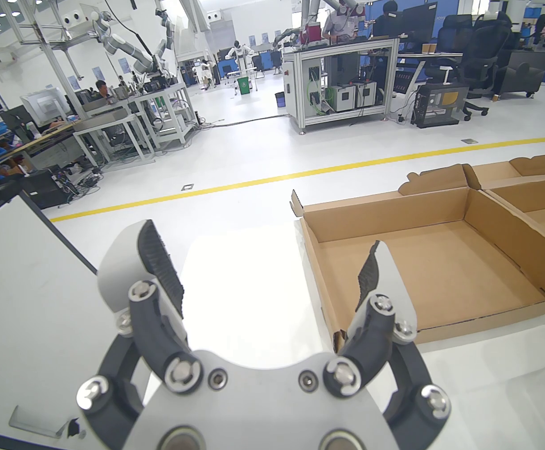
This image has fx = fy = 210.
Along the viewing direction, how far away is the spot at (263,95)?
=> ~506.6 centimeters
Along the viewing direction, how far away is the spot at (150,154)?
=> ~325.8 centimeters
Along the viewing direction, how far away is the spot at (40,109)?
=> ~252.6 centimeters
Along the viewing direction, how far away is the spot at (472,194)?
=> ~38.0 centimeters
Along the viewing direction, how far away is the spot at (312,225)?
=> ~40.6 centimeters
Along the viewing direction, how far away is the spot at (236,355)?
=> ~27.6 centimeters
